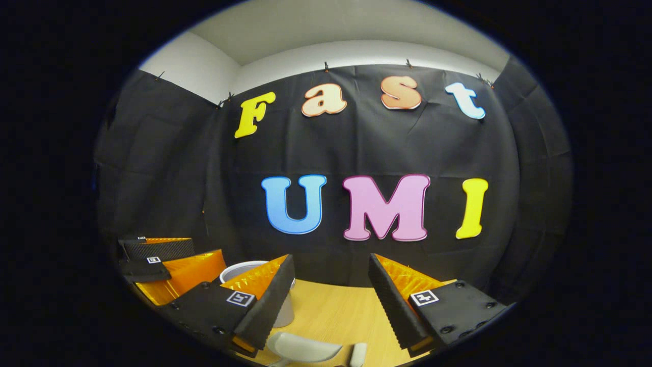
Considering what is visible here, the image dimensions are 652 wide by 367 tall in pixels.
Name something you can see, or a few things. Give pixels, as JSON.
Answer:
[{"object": "small pale handle", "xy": [358, 354]}]

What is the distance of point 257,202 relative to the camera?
0.611 meters

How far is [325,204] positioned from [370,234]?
0.601 ft

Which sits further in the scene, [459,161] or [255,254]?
[255,254]

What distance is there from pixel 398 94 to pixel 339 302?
84.7cm

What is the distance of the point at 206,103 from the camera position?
0.753 m

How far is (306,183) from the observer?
0.546 m

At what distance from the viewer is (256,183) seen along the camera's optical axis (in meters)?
0.610

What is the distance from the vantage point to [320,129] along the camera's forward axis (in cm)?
52.9

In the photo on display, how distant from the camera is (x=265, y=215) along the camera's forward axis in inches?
23.63

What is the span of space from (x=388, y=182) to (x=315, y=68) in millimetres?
638

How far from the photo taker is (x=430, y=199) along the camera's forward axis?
0.423 metres

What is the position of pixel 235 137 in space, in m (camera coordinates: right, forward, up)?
(-0.441, 0.656, 0.270)

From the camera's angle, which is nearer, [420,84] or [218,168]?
[420,84]

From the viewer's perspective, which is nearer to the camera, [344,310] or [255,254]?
[344,310]

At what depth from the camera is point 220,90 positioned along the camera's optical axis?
74.1cm

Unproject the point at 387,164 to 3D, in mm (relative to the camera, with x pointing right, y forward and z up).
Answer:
(182, 461, 77)

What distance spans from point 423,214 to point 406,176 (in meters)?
0.143
